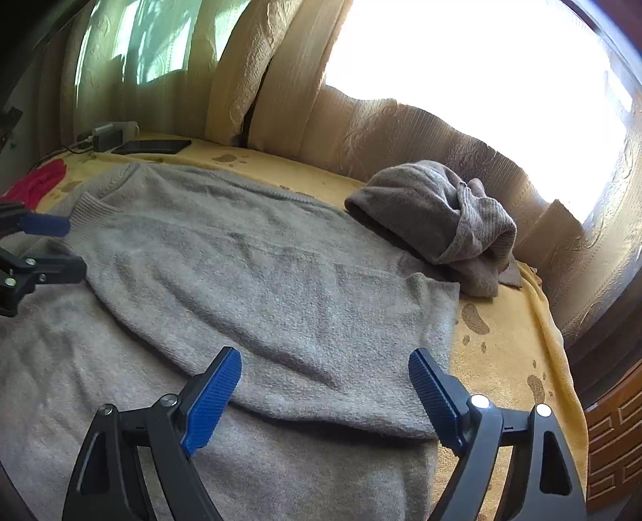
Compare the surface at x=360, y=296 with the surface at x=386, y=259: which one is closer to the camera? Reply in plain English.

That's the surface at x=360, y=296.

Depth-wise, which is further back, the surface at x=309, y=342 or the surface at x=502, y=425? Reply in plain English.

The surface at x=309, y=342 is the more distant one.

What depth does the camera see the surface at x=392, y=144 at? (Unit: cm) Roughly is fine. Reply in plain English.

It's about 35 centimeters away.

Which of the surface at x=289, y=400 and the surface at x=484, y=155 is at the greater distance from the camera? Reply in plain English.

Farther: the surface at x=484, y=155

